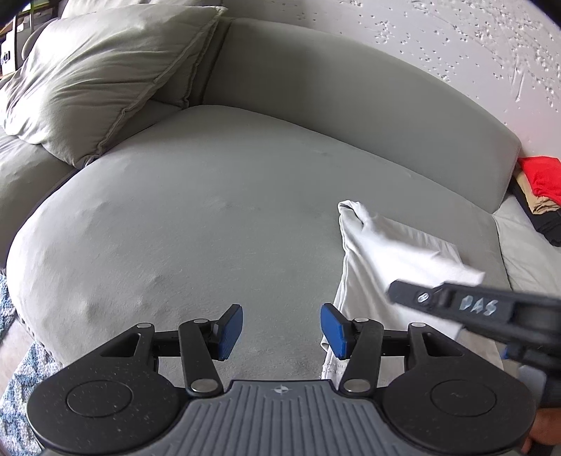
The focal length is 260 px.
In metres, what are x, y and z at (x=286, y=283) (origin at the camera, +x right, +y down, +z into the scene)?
(0.001, 0.032, 0.255)

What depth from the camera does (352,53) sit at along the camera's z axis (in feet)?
1.660

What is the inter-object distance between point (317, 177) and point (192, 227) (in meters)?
0.230

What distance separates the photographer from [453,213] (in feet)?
1.577

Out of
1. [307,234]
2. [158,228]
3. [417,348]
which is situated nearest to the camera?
[417,348]

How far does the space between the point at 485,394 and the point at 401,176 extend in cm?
54.9

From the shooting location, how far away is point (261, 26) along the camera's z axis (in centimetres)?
51.2

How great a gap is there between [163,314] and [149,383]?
6.06 inches

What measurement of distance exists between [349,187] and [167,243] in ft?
1.003

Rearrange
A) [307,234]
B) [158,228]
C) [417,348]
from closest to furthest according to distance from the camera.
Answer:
[417,348] → [158,228] → [307,234]

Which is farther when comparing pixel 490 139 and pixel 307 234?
pixel 490 139

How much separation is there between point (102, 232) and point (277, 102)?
0.525m

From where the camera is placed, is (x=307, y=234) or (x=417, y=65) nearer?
(x=307, y=234)

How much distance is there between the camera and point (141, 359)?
0.233 feet

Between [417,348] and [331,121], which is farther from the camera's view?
[331,121]

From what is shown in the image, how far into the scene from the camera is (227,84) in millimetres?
587

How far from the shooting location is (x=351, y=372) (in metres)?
0.069

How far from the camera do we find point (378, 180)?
475mm

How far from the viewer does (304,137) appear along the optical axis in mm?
528

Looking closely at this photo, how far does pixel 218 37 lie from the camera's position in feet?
1.760

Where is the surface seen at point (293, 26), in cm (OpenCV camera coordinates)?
(2.0, -59.6, 51.1)

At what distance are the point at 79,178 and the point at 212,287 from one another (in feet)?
0.952

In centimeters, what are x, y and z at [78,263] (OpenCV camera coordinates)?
(-20.7, 1.3, 20.3)
